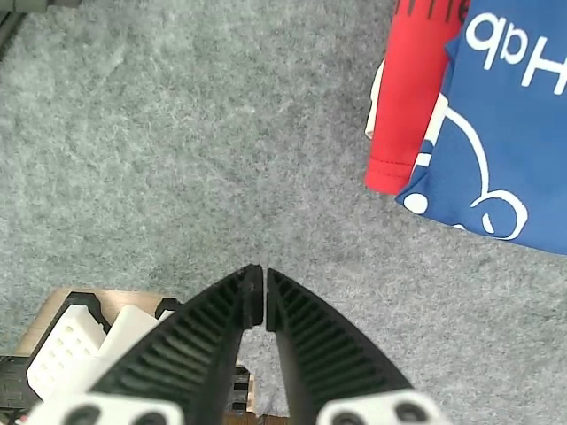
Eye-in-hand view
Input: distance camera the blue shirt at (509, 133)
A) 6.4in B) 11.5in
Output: A)
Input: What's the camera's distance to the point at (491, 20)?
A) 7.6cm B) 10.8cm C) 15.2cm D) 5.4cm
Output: C)
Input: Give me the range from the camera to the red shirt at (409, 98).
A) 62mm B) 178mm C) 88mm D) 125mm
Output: B)
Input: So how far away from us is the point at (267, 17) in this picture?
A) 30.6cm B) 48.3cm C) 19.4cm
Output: C)
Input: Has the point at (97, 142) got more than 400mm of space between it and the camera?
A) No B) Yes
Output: A)
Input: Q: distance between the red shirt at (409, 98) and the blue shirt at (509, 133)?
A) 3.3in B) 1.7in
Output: B)
